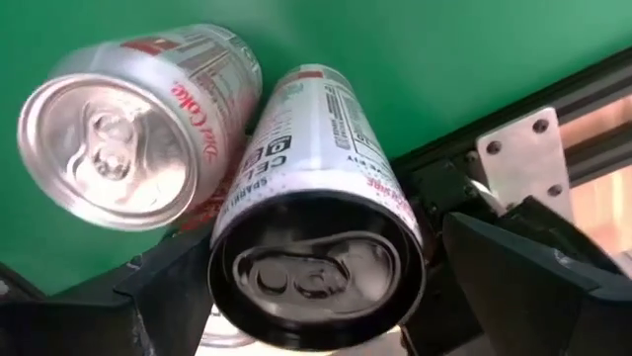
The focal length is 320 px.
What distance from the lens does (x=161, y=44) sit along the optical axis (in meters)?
0.118

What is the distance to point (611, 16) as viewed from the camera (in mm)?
199

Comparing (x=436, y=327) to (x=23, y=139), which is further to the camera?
(x=436, y=327)

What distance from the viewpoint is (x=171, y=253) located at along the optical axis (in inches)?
2.97

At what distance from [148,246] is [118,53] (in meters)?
0.228

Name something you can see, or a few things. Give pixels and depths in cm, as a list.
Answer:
- upright black-rimmed silver soda can [316,214]: 7.9 cm

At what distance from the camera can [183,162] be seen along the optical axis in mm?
111

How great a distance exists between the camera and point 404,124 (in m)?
0.232

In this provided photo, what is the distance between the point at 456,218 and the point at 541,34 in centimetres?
17.7

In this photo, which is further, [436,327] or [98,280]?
[436,327]

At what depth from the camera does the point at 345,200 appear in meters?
0.077

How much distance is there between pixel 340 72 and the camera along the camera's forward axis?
21.3 centimetres

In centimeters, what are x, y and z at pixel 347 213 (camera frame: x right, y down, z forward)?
(0.8, 0.9, 7.9)

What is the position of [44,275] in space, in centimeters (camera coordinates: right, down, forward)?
(-25.7, 9.3, 30.2)

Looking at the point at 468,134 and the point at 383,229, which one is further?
the point at 468,134

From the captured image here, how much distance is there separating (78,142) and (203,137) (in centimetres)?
4.0

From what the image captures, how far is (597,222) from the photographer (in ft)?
0.896

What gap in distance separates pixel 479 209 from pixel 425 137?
0.269 feet
